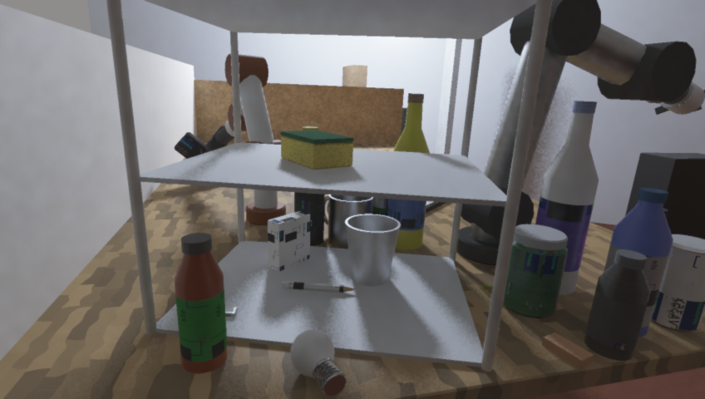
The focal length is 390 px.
Input: Given the sponge at column 317, row 149 and the box at column 288, row 240, return the one farther from the camera.
Output: The box
Input: Relative to the camera, is the bottle at column 618, row 307 nearer than the pencil at column 316, row 287? Reply YES or NO.
Output: YES
Input: What's the z-distance of the spot at column 335, row 203 from the camera? [cm]
Output: 76.2 cm
